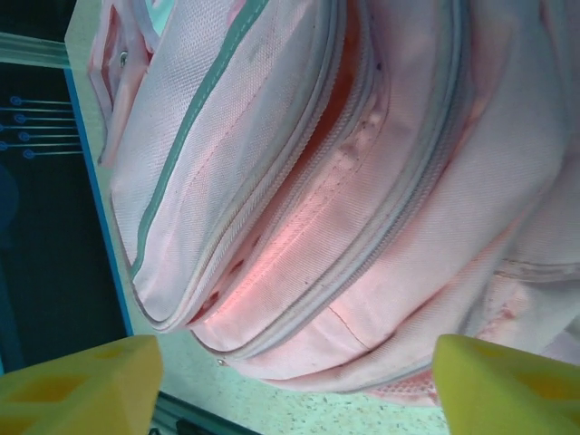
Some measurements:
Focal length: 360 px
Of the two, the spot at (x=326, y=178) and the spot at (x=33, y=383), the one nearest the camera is the spot at (x=33, y=383).
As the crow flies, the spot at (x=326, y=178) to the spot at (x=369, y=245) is 3 centimeters.
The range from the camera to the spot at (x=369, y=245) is 13 centimeters.
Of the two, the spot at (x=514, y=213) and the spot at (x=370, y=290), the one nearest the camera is the spot at (x=514, y=213).
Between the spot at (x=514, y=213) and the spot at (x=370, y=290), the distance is 6 centimeters.
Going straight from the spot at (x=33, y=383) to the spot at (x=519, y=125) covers 15 centimeters.
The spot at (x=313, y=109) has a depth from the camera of 13 centimeters.
